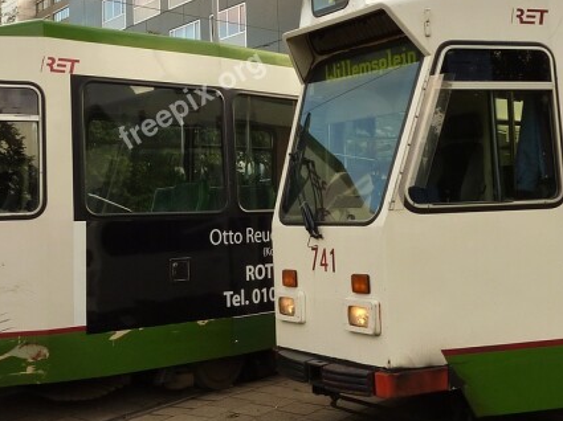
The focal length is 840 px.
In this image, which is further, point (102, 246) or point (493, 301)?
point (102, 246)

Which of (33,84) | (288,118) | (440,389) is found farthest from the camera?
(288,118)

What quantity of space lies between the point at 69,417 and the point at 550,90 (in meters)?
4.60

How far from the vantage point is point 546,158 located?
5602 millimetres

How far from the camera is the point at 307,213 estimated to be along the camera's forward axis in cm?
578

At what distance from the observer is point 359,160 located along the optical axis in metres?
5.64

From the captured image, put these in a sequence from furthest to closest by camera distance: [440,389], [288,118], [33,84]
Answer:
[288,118] → [33,84] → [440,389]

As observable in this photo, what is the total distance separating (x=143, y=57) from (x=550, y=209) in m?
3.69

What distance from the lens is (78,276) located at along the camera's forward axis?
6.77 meters

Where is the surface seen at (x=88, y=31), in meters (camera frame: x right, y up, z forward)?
(-1.63, 1.52, 6.90)

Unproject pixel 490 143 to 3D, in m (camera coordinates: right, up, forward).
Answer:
(1.34, 0.43, 5.46)

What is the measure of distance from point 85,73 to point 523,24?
3491mm

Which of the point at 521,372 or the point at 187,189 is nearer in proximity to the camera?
the point at 521,372

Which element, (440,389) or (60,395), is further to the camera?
(60,395)

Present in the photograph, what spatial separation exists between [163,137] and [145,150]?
247 mm

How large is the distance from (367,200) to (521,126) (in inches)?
44.5

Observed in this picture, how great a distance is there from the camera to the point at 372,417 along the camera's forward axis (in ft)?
21.9

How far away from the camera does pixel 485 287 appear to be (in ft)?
17.8

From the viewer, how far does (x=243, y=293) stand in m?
7.92

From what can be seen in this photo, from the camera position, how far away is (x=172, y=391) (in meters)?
7.90

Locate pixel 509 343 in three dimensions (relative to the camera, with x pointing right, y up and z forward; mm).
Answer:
(1441, -838, 5491)

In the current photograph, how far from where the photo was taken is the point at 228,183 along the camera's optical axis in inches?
310

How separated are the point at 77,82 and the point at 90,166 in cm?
70
